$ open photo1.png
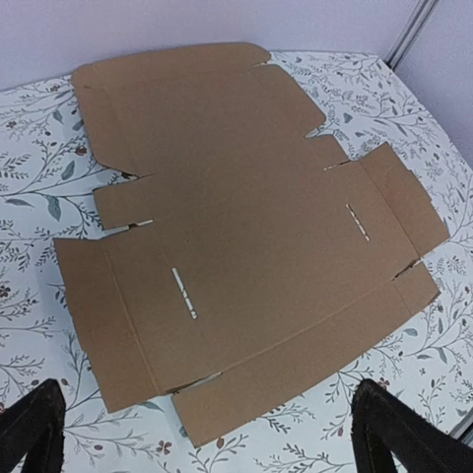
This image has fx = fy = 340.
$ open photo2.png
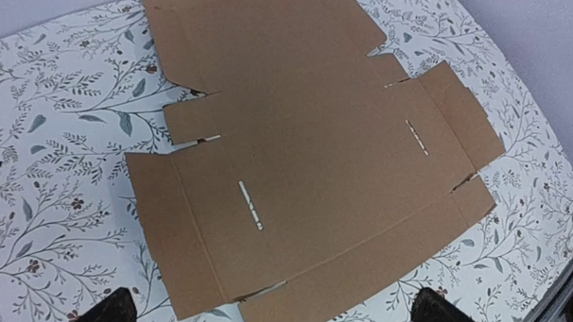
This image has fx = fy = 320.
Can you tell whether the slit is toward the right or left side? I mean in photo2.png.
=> Right.
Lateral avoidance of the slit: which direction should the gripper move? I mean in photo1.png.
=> Left.
